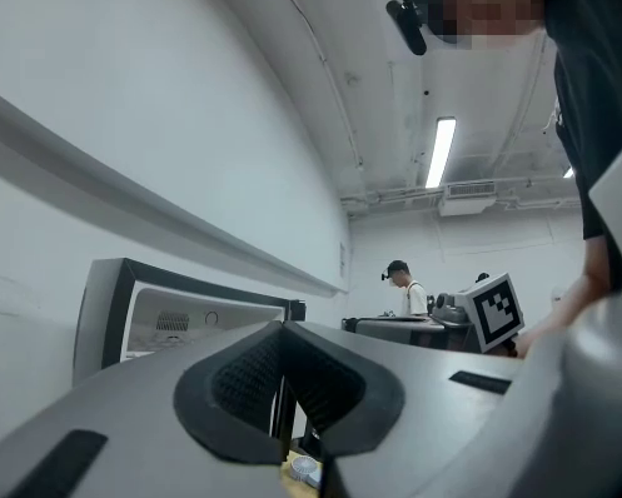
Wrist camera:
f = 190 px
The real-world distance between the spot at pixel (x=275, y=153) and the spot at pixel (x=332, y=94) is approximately one hundred four centimetres.
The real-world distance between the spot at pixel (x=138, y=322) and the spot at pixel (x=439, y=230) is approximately four hundred seventeen centimetres.
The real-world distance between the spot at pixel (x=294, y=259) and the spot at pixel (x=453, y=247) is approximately three hundred twenty-one centimetres.
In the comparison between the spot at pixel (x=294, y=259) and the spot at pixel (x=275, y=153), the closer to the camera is the spot at pixel (x=275, y=153).
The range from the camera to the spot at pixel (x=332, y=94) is one hundred fifty-nine centimetres.
